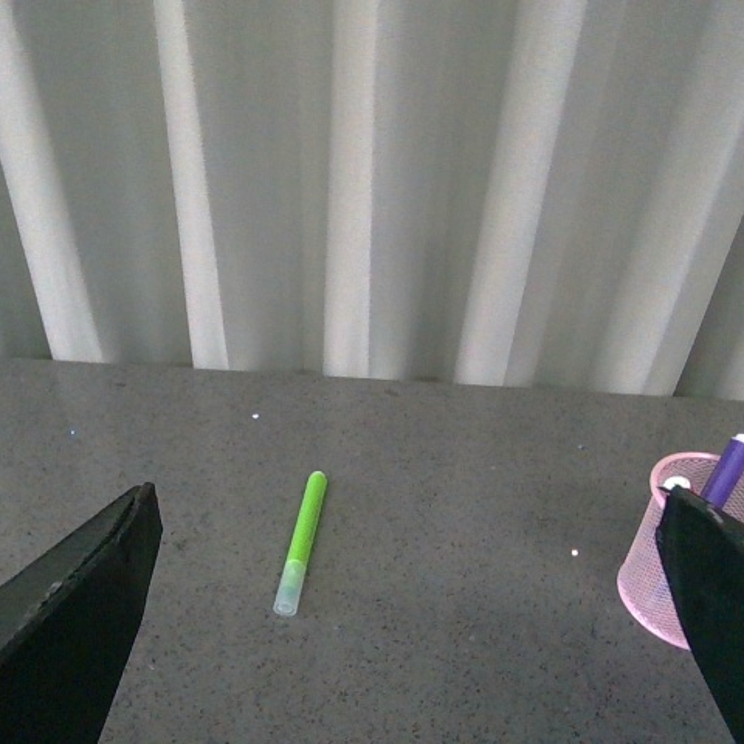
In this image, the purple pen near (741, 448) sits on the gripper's right.
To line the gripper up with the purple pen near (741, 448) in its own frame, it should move 19 centimeters to the right and 12 centimeters down.
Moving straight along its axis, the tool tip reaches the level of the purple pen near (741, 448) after 17 centimeters.
